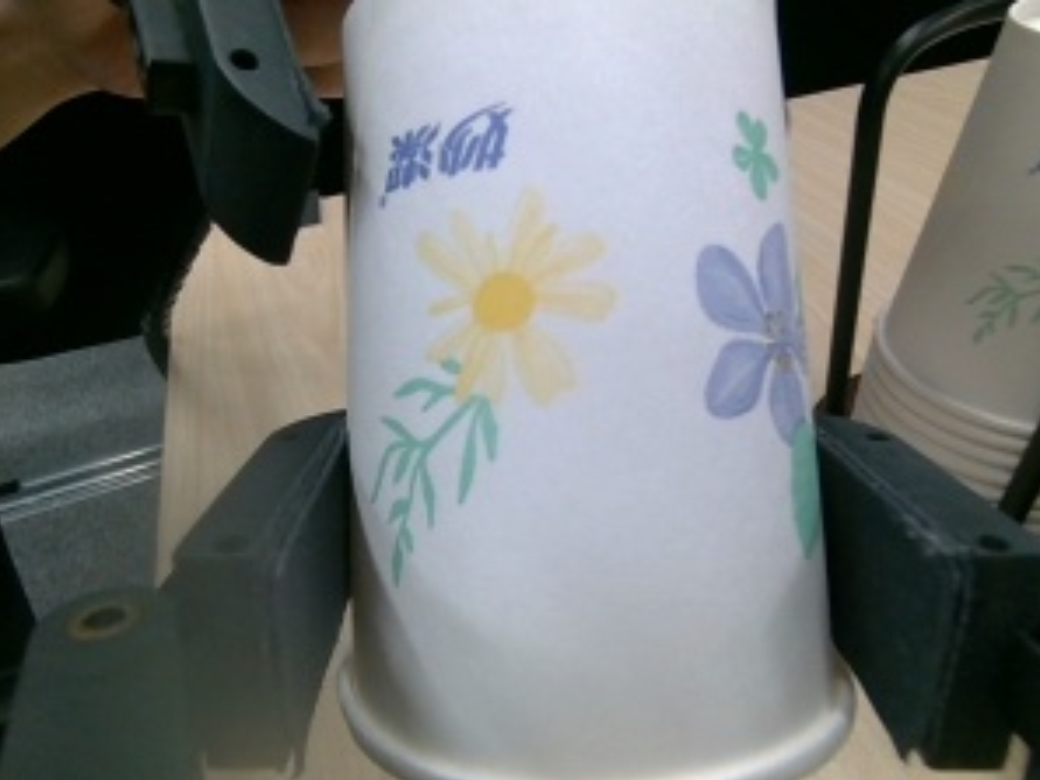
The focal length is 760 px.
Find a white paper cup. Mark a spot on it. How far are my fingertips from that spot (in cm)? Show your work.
Where the fingertips would meet: pixel (569, 463), depth ≈ 11.2 cm
White paper cup: pixel (597, 673), depth ≈ 7.5 cm
Ahead = object depth - fingertip depth = 7.5 - 11.2 = -3.7 cm
Right of the fingertips ≈ 0.0 cm
Down from the fingertips ≈ 1.8 cm
Straight-line distance = sqrt(ahead^2 + right^2 + down^2) = sqrt((-3.7)^2 + 0.0^2 + 1.8^2) = 4.1 cm
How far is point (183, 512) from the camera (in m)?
0.258
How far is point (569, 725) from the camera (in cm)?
7.5
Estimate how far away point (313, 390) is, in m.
0.305
